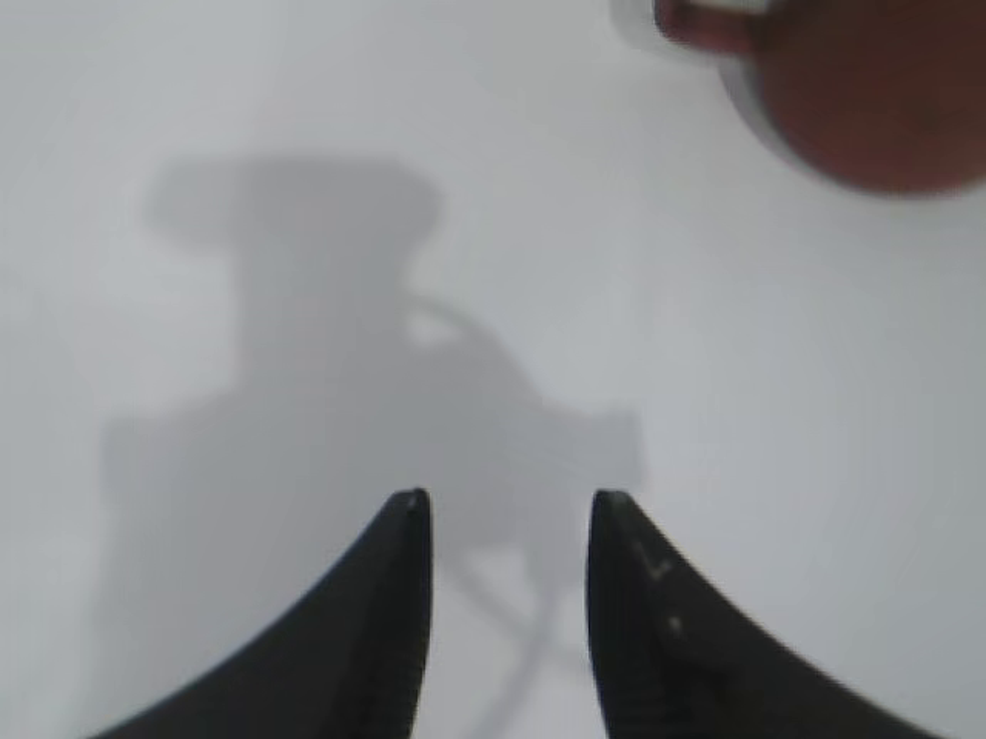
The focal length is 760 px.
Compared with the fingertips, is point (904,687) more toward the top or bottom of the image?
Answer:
bottom
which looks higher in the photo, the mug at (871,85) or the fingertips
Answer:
the mug at (871,85)
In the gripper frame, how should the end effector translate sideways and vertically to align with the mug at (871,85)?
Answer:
93 millimeters right; 68 millimeters up
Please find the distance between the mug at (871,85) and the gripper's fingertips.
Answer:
158 millimeters
